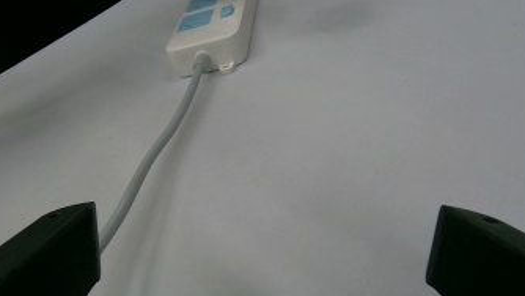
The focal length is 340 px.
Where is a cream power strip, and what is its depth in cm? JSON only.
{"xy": [214, 25], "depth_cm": 29.9}
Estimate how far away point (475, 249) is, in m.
0.075
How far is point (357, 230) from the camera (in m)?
0.166
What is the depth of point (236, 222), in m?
0.194
